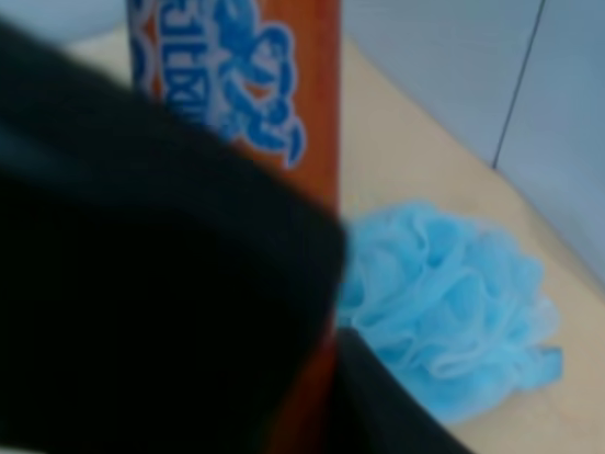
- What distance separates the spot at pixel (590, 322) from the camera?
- 449 millimeters
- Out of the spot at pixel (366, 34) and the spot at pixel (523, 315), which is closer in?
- the spot at pixel (523, 315)
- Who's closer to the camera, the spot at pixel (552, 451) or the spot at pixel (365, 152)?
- the spot at pixel (552, 451)
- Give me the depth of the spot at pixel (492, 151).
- 541 millimeters
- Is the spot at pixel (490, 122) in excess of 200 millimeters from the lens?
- yep
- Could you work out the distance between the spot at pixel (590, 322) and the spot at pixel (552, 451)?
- 98 millimeters
